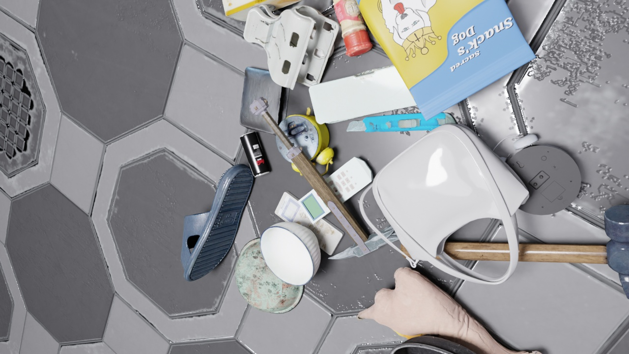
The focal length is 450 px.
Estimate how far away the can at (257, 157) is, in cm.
83.9
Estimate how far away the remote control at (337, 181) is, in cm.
77.4
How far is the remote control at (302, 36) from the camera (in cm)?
76.4
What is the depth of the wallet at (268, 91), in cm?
81.4
